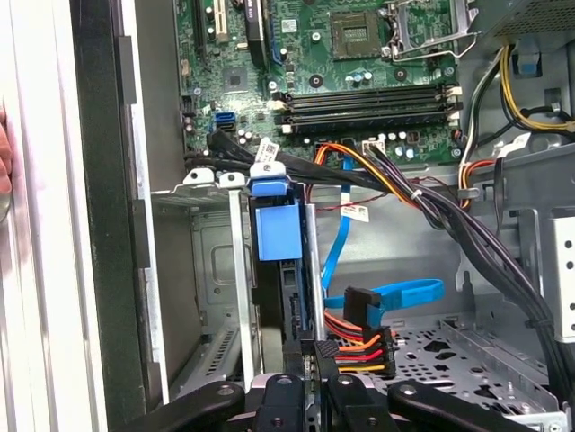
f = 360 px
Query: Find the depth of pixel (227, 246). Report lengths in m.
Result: About 0.330 m.
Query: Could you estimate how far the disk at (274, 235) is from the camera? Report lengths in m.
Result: About 0.176 m.
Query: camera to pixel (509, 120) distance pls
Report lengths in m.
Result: About 0.291 m.
